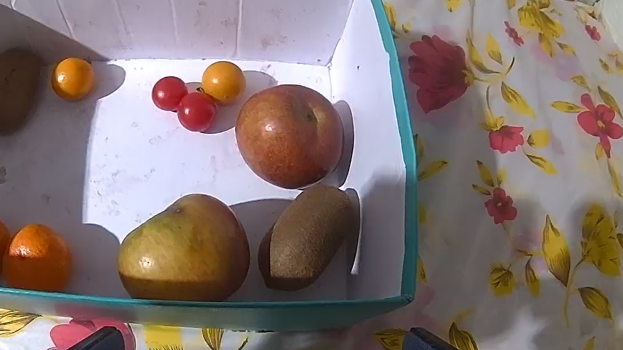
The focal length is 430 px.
Prompt: If the picture were rotated 90 degrees clockwise, would the kiwi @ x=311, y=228 appear above or below the round orange fruit @ x=38, y=259?
Response: below

Prompt: Pushed sideways the long way to the frame's border, which border does the round orange fruit @ x=38, y=259 hit, left or right?
Response: right

Prompt: Turn the image upside down: which of the kiwi or the red apple would now appear higher?
Response: the kiwi

